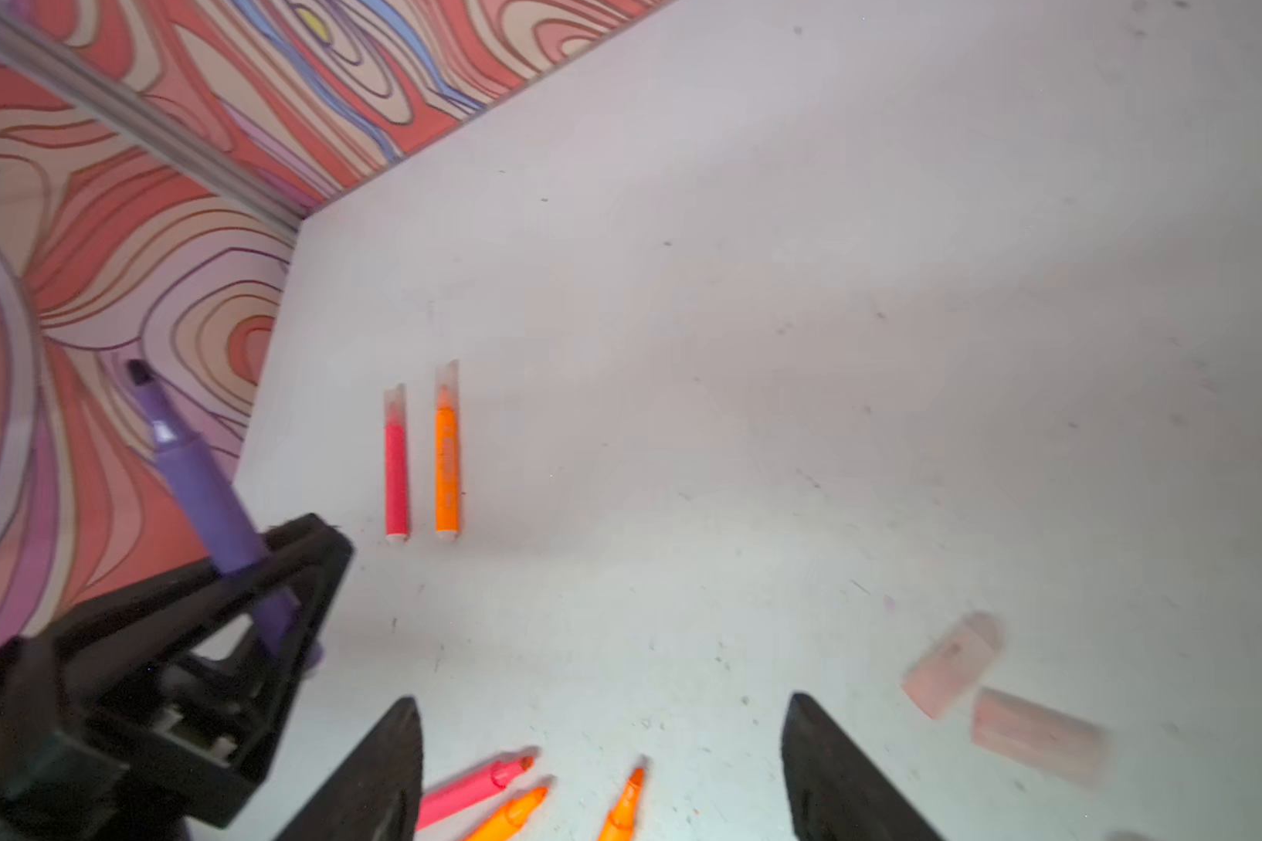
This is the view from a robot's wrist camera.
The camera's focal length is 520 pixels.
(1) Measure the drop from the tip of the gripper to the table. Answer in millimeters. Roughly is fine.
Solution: 186
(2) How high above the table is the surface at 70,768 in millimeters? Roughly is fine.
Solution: 218
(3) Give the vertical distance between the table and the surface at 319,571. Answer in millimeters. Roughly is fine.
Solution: 164
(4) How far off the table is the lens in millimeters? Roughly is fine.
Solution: 276
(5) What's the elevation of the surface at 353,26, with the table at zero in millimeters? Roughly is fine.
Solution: 106
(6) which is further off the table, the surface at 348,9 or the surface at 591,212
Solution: surface at 348,9
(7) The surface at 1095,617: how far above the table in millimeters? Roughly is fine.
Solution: 0
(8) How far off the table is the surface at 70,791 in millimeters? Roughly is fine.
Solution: 217
